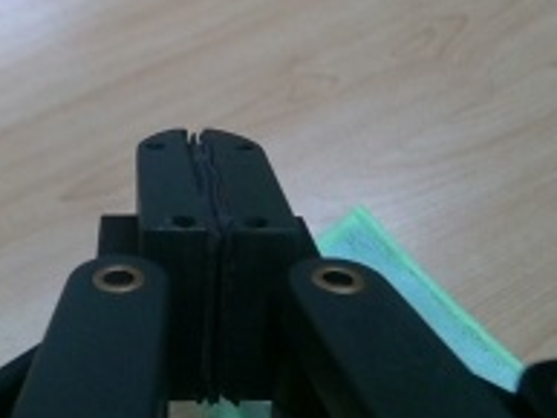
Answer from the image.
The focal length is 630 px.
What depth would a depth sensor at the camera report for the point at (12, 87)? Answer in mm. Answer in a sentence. The distance between the lens and the point at (12, 87) is 282 mm.
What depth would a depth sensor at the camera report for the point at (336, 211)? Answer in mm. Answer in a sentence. The distance between the lens and the point at (336, 211) is 292 mm.
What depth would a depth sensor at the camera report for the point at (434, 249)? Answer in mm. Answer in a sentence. The distance between the lens and the point at (434, 249) is 295 mm.
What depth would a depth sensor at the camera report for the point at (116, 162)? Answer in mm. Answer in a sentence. The distance between the lens and the point at (116, 162) is 276 mm.
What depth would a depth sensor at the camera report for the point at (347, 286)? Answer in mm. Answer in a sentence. The distance between the lens and the point at (347, 286) is 81 mm.
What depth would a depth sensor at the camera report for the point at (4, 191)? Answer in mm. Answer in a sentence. The distance between the lens and the point at (4, 191) is 254 mm.
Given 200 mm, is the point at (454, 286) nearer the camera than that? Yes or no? no
